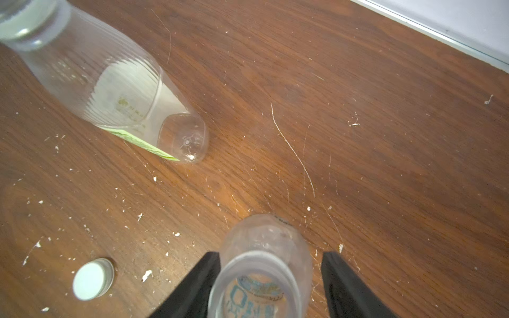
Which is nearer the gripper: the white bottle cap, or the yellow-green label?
Looks like the yellow-green label.
